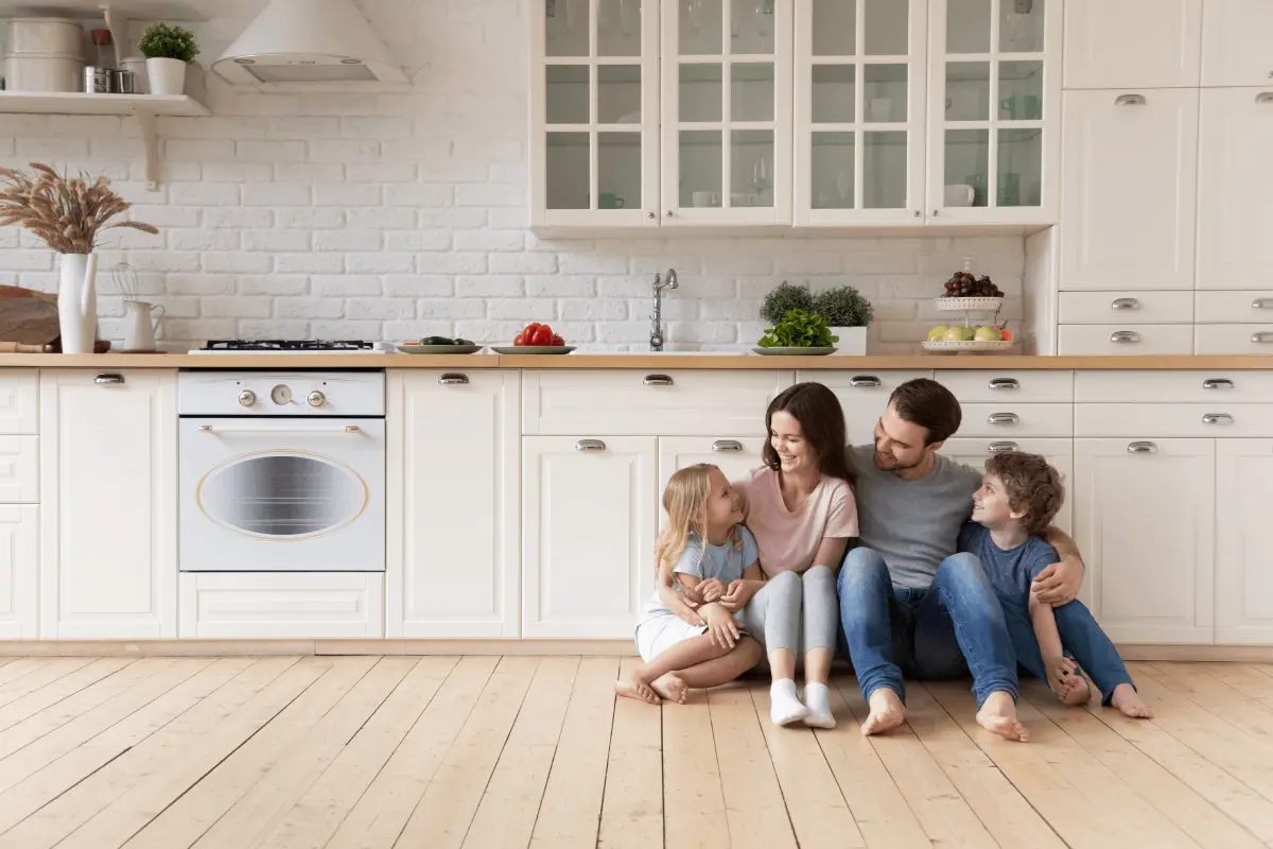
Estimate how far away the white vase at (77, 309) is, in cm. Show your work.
Edges: (77, 253), (76, 353)
Real size ≈ 29.2 cm
Size in pixels = √((77 − 76)² + (353 − 253)²) = 100 px
Focal length ≈ 1130 px
Depth = focal length × real size / size in pixels = 1130 × 29.2 / 100 = 330.0 cm
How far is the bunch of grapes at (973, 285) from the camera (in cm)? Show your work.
Edges: (944, 293), (1003, 293)
Real size ≈ 18.9 cm
Size in pixels = 1003 − 944 = 59 px
Depth = focal length × real size / size in pixels = 1130 × 18.9 / 59 = 362.0 cm
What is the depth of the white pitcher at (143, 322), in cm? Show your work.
Edges: (142, 300), (142, 351)
Real size ≈ 16.2 cm
Size in pixels = 351 − 300 = 51 px
Depth = focal length × real size / size in pixels = 1130 × 16.2 / 51 = 358.9 cm
